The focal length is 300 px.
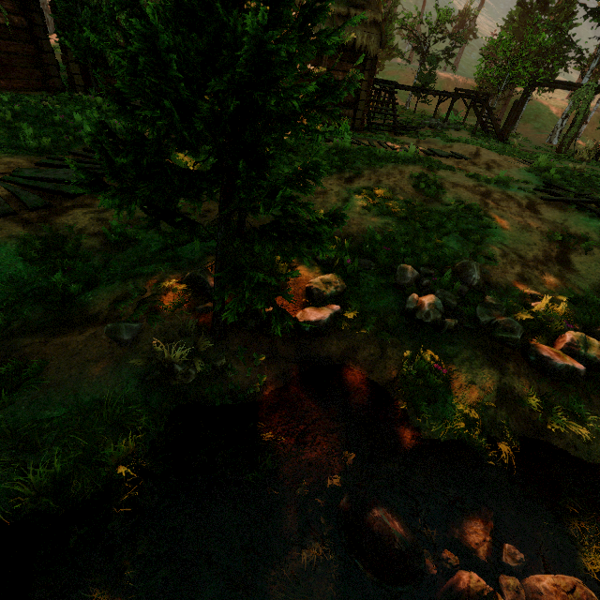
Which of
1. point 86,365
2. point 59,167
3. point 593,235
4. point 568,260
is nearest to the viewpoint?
point 86,365

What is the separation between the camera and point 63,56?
1145 centimetres

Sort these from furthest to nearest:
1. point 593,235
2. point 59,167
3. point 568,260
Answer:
point 59,167, point 593,235, point 568,260

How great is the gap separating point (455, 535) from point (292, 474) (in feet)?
5.11

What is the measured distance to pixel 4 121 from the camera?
313 inches

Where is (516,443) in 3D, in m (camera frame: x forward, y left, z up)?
(3.08, -2.22, -1.48)

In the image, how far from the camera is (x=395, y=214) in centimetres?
613

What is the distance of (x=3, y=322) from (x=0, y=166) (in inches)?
184

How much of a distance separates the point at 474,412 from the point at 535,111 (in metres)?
48.1

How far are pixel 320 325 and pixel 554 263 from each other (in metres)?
4.68

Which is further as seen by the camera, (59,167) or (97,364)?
(59,167)

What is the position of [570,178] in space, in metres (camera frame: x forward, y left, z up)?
(9.62, -8.68, 3.90)

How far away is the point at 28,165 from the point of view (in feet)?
20.8

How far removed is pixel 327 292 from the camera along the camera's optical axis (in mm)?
4082

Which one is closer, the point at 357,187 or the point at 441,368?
the point at 441,368

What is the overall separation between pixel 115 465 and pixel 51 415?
2.34 feet

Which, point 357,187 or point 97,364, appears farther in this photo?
point 357,187

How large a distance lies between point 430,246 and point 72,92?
15.5 metres

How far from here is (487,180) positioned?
8328 mm

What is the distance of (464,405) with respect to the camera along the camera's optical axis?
3.29 metres

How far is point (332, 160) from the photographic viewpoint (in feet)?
27.6

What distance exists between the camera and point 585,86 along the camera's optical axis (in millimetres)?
17656

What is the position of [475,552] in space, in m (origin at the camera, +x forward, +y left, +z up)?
(2.57, -1.51, -2.17)
